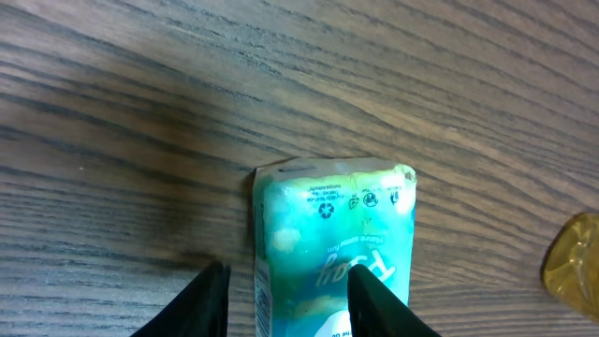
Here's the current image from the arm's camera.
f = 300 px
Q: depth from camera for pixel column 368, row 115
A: 119 millimetres
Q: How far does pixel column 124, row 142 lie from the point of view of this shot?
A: 92 millimetres
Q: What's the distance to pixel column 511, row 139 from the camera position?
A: 150 millimetres
